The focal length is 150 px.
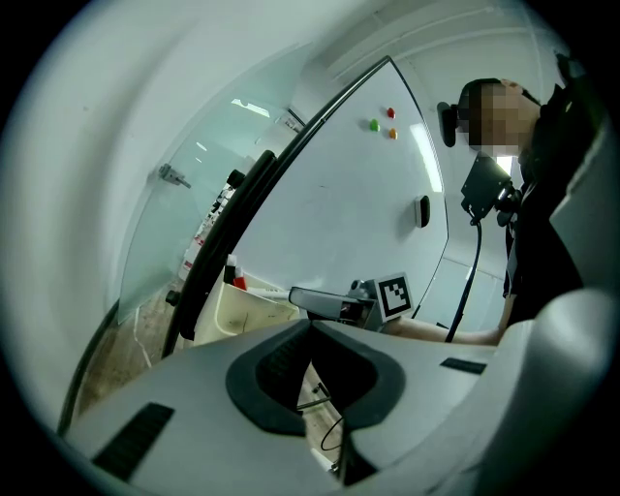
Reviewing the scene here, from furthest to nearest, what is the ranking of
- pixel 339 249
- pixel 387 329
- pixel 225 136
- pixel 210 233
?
pixel 225 136 > pixel 339 249 > pixel 387 329 > pixel 210 233

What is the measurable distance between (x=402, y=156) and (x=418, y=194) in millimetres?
165

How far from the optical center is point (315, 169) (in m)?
0.226

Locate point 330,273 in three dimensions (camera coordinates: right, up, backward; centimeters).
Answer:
(4.4, -5.8, -30.6)

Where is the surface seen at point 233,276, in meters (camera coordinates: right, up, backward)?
(-0.087, -0.034, -0.155)

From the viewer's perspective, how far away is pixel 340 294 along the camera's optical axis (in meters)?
0.342

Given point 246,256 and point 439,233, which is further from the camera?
point 439,233

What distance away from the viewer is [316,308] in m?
0.204

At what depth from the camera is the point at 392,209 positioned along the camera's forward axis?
0.365m

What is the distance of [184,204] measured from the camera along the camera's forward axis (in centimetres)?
87.3

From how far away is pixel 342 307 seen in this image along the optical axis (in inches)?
7.95

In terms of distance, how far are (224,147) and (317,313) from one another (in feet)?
4.250

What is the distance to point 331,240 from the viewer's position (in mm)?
283

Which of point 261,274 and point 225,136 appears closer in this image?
point 261,274

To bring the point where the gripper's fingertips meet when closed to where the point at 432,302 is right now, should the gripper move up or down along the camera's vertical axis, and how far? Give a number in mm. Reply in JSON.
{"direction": "down", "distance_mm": 988}

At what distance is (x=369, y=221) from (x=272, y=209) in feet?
0.742

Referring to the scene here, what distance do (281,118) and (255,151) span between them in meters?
0.590

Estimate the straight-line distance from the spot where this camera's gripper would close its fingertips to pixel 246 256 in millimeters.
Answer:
150

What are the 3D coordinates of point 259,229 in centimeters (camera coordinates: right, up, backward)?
(-7.6, 2.6, -21.0)

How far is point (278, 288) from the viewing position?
0.250 m

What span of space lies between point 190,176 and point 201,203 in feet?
0.964

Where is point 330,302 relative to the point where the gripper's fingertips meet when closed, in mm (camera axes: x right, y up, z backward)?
(22, -28, -93)

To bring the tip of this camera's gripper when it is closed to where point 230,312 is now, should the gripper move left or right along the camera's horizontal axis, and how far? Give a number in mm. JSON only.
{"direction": "left", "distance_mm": 109}

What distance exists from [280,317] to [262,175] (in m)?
0.203

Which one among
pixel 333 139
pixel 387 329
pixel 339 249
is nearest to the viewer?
pixel 387 329

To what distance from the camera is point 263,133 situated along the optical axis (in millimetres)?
1239

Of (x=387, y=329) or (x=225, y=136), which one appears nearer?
(x=387, y=329)
